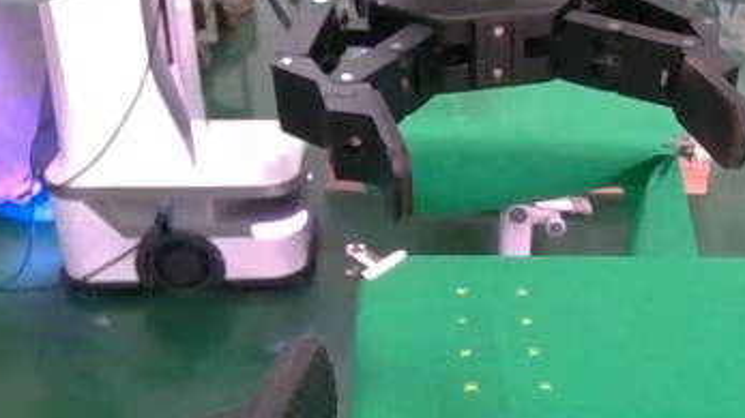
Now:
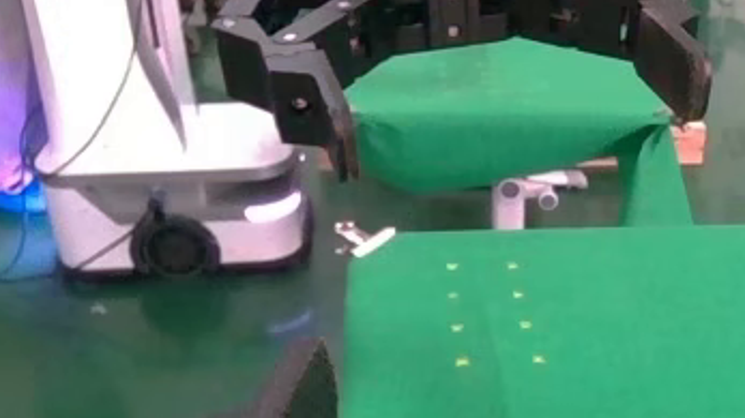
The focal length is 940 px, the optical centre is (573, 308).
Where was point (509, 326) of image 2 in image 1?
[518, 353]
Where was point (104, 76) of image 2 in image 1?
[117, 90]
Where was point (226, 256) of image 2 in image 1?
[231, 272]
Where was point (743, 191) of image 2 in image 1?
[744, 222]
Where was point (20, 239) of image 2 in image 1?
[26, 248]
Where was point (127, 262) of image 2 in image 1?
[132, 275]
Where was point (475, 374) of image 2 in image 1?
[483, 399]
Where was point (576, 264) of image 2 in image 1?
[584, 291]
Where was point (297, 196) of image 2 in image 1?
[304, 214]
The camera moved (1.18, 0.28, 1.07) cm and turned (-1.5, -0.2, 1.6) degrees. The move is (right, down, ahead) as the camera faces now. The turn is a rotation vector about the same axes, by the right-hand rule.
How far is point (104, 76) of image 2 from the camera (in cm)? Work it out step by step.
Same point in image 1: (117, 90)
Lens distortion: small
With the camera's turn undone = (117, 90) rotated by (1.5, 0.2, -1.6) degrees = (112, 77)
Disparity in x = 112 - 104 = 8 px, too small to triangulate
Depth ~ 181.0 cm
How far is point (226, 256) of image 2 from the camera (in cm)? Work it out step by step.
Same point in image 1: (231, 272)
Lens distortion: small
With the camera's turn undone = (231, 272) rotated by (1.5, 0.2, -1.6) degrees = (233, 257)
Disparity in x = 233 - 226 = 7 px, too small to triangulate
Depth ~ 199.5 cm
